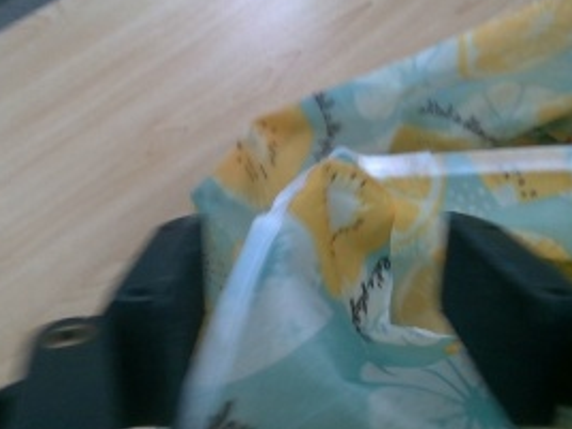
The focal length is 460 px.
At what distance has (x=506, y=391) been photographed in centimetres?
7.8

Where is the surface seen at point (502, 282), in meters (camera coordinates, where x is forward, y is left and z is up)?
(0.080, -0.037, -0.012)

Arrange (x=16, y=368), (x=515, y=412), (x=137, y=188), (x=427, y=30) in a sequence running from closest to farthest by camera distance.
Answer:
(x=515, y=412) → (x=16, y=368) → (x=137, y=188) → (x=427, y=30)

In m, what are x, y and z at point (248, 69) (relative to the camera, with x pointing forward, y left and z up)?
(0.328, 0.027, 0.102)

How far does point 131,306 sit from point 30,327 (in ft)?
0.72

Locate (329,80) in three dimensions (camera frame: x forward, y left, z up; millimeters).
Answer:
(318, -30, 92)

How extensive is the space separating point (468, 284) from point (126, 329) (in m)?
0.06

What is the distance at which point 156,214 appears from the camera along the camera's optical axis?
0.28 m

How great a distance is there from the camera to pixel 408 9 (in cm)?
34.5

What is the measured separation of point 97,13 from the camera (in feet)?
1.21

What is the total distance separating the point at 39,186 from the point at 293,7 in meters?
0.22

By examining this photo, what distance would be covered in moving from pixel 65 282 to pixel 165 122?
12.1 cm

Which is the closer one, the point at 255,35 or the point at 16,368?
the point at 16,368

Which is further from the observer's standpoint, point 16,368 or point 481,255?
point 16,368

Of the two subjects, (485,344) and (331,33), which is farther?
(331,33)

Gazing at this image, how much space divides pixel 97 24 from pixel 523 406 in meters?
0.39

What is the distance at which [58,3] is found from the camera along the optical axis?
1.243ft

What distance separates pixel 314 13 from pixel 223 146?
134 mm

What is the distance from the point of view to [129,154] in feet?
0.99

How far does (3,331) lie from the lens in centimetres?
25.0

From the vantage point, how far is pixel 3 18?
1318 millimetres

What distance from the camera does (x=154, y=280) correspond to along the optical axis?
0.07m

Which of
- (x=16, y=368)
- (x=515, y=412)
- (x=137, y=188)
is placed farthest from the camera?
(x=137, y=188)
